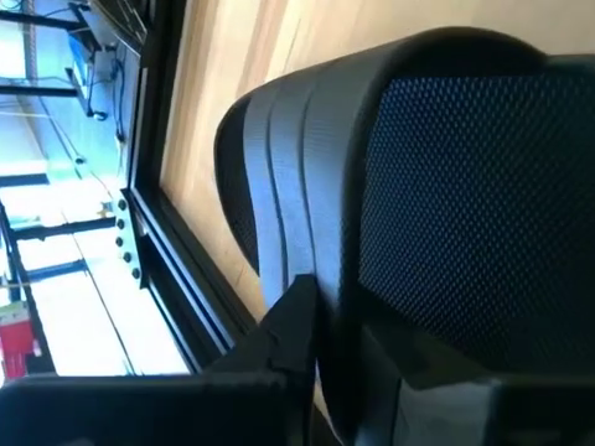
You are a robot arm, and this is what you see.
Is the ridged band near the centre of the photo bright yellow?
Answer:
No, it is black.
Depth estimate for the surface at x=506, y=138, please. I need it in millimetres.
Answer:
101 mm
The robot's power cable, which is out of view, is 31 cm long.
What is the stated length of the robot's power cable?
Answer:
The power cable is stated to be 31 cm long.
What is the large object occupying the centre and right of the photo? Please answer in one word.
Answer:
Sandal
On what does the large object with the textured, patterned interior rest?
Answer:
On a light wooden surface.
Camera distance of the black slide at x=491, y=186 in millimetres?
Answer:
107 mm
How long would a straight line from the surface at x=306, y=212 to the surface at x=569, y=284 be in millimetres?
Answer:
70 mm
